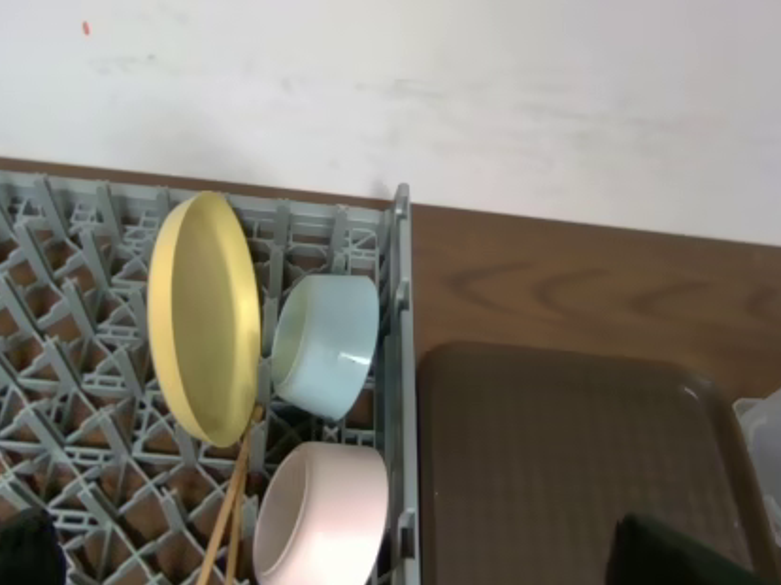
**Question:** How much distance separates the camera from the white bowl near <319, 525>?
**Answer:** 36.7 centimeters

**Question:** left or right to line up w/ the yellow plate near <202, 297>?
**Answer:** left

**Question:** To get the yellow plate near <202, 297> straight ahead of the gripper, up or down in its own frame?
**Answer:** down

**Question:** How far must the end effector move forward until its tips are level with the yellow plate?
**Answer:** 35.0 centimeters

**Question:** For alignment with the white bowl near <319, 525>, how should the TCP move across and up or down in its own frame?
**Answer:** 0.5 centimeters left, 19.5 centimeters down

